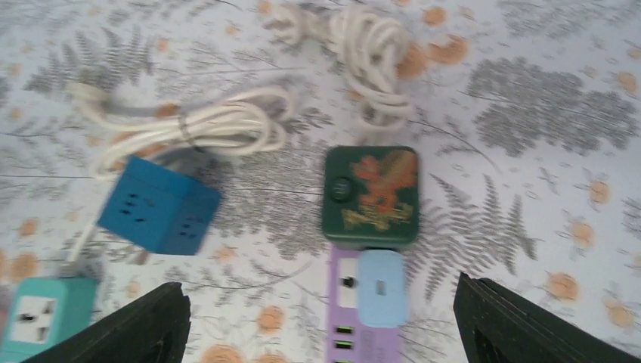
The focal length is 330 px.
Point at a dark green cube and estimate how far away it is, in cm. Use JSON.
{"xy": [370, 212], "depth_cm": 17.7}
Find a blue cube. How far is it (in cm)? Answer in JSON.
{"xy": [161, 207], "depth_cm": 23.2}
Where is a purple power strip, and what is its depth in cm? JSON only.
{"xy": [375, 340], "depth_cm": 21.7}
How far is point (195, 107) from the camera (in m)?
0.318
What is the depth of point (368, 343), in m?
0.217
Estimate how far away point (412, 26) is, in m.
0.302
